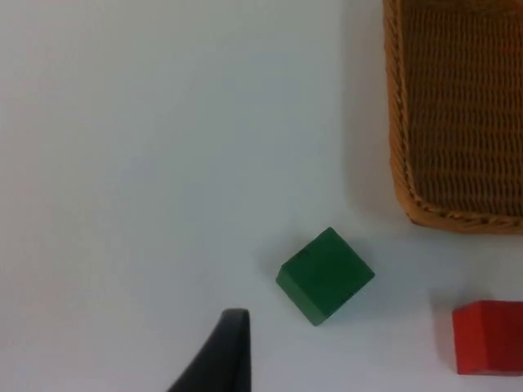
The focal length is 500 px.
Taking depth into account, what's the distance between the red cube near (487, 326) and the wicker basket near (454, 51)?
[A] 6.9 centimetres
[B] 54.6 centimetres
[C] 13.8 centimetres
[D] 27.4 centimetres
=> [D]
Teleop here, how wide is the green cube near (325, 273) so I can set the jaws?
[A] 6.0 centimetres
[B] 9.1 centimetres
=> [A]
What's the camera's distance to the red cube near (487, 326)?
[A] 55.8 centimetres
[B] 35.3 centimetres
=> [B]
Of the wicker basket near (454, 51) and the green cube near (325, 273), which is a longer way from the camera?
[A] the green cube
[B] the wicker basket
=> [B]
